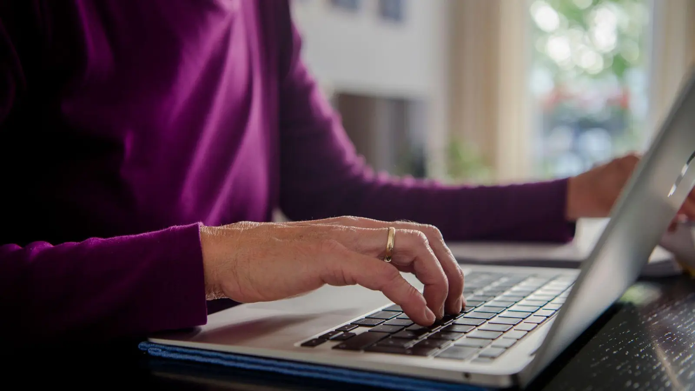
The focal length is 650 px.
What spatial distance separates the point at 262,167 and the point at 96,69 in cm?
37

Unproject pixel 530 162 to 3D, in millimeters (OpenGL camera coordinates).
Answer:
(1458, 265, -5141)

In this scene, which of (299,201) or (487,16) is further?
(487,16)

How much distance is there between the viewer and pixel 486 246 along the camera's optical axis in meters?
1.04

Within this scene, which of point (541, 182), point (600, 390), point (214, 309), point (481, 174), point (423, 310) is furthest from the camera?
point (481, 174)

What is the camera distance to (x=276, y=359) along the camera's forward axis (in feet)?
1.49

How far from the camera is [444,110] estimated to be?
211 inches

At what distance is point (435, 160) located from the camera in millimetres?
5113

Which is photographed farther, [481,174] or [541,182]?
[481,174]

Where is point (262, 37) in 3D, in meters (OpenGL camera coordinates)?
(-0.14, 0.26, -1.06)

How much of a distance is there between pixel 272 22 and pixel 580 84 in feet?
14.7

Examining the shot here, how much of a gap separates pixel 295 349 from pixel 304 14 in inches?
133

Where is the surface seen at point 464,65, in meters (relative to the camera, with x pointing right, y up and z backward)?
(0.95, 1.06, -5.25)

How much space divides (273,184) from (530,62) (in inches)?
174

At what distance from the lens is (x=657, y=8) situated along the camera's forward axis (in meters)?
4.54

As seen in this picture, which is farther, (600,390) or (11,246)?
(11,246)

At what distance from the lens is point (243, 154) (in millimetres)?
936

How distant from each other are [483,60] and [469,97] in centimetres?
31

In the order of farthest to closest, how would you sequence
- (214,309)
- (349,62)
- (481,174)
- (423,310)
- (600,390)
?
1. (481,174)
2. (349,62)
3. (214,309)
4. (423,310)
5. (600,390)

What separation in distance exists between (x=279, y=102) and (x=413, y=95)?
13.1ft

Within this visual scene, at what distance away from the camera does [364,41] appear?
4254 mm

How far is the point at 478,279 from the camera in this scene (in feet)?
2.37

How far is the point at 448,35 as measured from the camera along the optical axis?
210 inches
